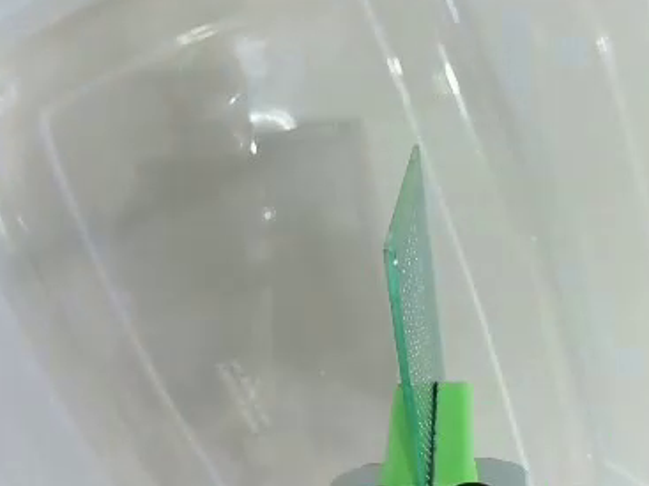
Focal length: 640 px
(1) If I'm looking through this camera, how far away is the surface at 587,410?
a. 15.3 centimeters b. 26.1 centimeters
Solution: b.
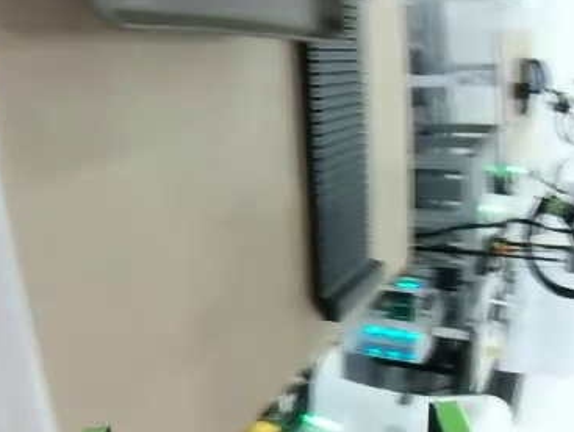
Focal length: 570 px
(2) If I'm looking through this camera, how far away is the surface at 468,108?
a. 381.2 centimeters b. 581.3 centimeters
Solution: a.
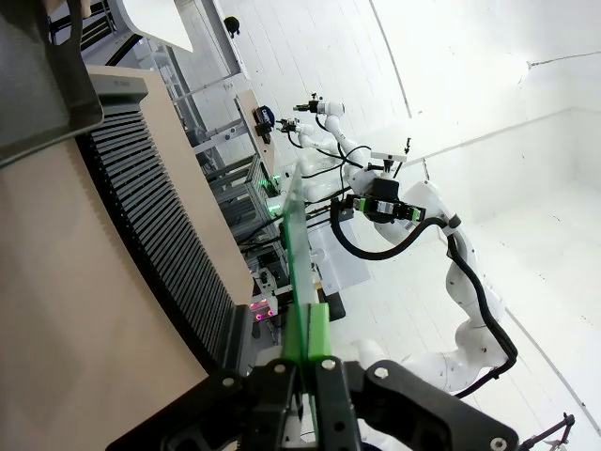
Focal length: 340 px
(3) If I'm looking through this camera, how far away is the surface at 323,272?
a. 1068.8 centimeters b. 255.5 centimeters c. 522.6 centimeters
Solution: b.
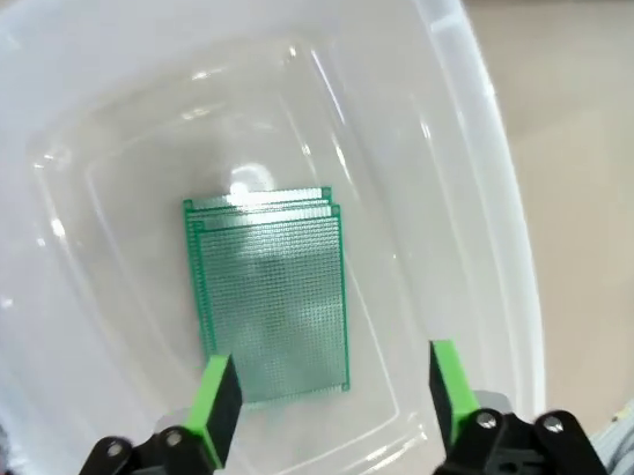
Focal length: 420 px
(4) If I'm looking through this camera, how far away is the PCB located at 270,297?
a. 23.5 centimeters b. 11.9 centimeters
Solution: a.
